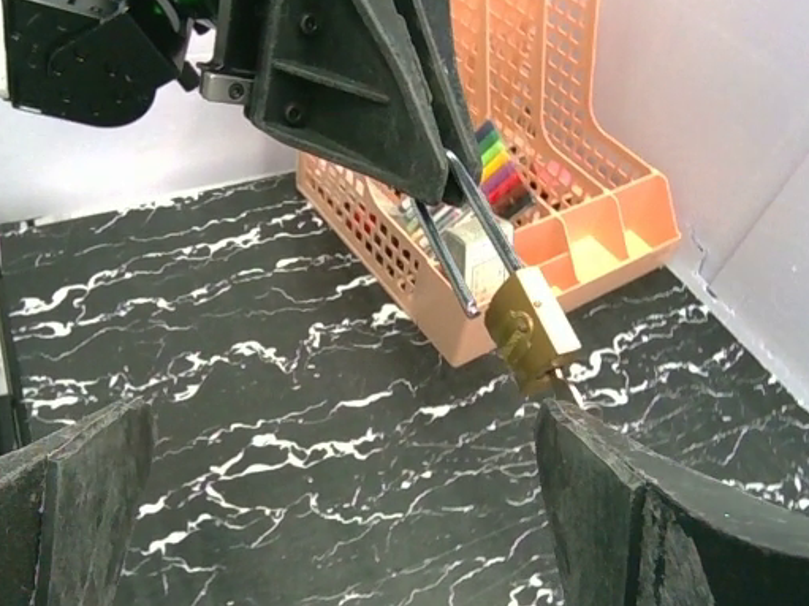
Question: How far are the pincers' tips from the brass padlock near (531, 331)? No need to be exact.
Answer: Straight-line range from the fingertips to the brass padlock near (531, 331): 0.06 m.

